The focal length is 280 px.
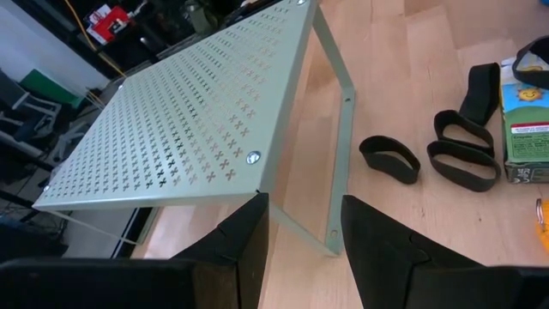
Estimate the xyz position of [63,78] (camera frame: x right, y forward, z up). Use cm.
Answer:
(-250.0, 321.7, 92.3)

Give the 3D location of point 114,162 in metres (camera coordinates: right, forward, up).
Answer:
(-0.150, 0.253, -0.005)

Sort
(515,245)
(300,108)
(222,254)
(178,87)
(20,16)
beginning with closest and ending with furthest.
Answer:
(222,254)
(515,245)
(178,87)
(300,108)
(20,16)

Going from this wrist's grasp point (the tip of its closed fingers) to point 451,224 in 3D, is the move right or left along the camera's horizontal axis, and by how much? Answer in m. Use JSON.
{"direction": "right", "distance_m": 0.134}

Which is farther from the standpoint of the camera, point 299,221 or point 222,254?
point 299,221

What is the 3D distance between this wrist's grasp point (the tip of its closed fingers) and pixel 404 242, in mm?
46

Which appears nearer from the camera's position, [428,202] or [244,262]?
[244,262]

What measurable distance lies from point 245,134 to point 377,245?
0.123 m

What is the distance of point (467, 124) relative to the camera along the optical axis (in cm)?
26.0

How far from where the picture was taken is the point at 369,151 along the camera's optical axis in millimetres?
283

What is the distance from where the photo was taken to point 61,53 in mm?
3110

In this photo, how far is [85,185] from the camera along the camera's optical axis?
0.253 m

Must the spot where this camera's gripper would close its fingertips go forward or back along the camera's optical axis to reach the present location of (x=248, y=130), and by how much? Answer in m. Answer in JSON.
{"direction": "forward", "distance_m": 0.073}

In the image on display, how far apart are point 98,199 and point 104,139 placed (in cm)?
11.1

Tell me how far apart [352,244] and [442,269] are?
37 mm

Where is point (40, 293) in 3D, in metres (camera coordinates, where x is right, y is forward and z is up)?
(-0.032, 0.037, -0.018)

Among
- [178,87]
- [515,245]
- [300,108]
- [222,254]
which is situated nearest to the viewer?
[222,254]

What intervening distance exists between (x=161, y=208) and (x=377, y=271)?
1.359 feet

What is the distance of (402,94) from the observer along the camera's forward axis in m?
0.342

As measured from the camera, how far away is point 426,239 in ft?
0.229

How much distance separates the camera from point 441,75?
0.331 metres

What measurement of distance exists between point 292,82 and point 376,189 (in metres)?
0.147

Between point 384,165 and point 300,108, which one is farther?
point 300,108

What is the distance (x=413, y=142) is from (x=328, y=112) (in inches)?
5.08

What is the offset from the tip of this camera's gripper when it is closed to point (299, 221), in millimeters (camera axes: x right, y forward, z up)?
(14, 189, -49)

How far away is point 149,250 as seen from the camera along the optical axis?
384 millimetres

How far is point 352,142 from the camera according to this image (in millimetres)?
333
